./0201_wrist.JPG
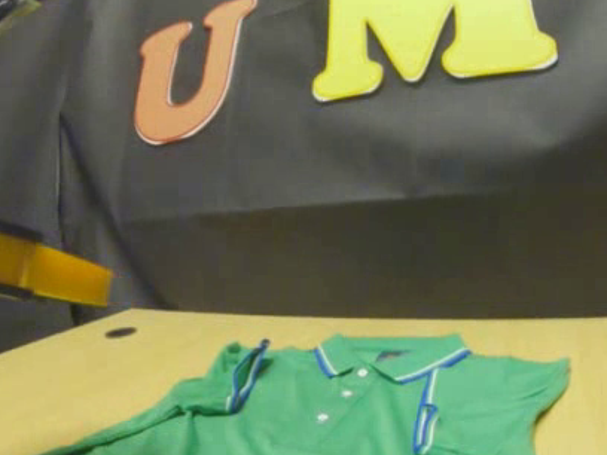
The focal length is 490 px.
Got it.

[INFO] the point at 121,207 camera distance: 91 centimetres
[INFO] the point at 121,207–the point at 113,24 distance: 53 centimetres
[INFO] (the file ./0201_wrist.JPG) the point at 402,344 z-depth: 49 centimetres
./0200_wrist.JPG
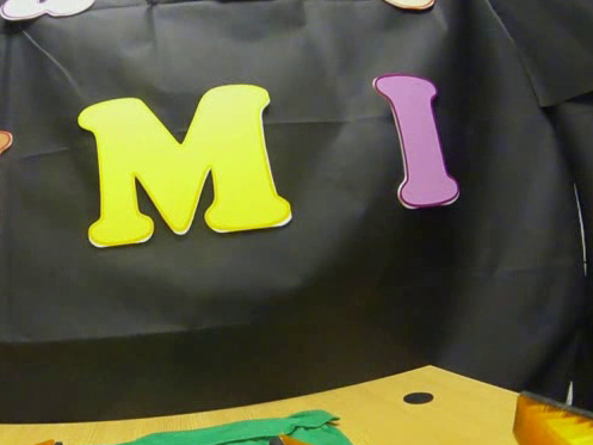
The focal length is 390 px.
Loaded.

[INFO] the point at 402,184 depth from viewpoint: 74 centimetres
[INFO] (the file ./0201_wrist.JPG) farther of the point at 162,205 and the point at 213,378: the point at 162,205
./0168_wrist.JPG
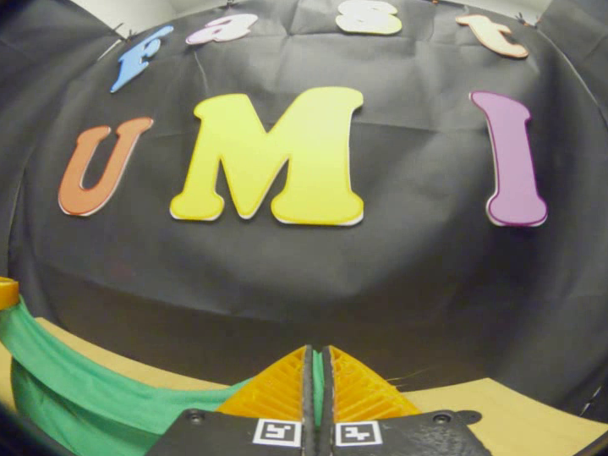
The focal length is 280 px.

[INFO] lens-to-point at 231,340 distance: 38 centimetres
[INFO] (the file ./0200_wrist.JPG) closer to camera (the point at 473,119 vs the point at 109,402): the point at 109,402
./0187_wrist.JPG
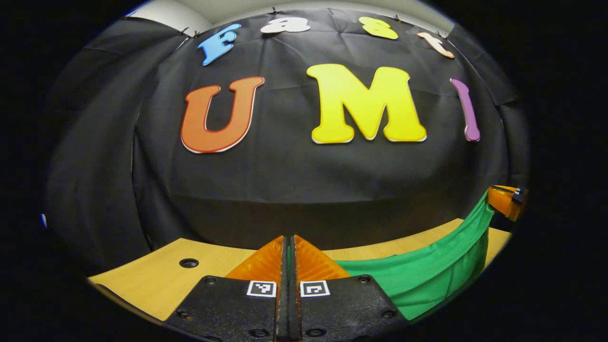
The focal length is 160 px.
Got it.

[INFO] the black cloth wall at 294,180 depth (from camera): 33 centimetres
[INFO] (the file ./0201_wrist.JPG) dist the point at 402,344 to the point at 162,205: 54 centimetres
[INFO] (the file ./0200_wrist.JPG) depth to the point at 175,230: 58 centimetres
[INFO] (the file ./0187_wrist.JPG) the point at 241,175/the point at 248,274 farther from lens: the point at 241,175
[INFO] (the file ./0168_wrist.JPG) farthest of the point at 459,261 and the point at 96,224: the point at 96,224
